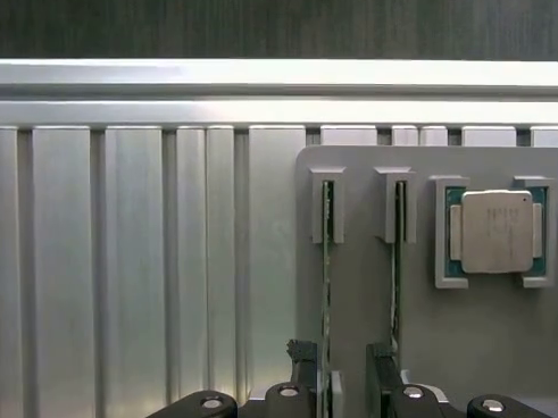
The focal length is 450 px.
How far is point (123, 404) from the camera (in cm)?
24.9
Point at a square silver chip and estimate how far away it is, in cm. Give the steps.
Location: (498, 240)
Edge pixels: (497, 190), (497, 273)
Size in the image = 273 - 190 = 83 px
Real size ≈ 4.3 cm
Depth = focal length × real size / size in the image = 450 × 4.3 / 83 = 23.3 cm
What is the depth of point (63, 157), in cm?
24.4
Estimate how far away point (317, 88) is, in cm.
25.1
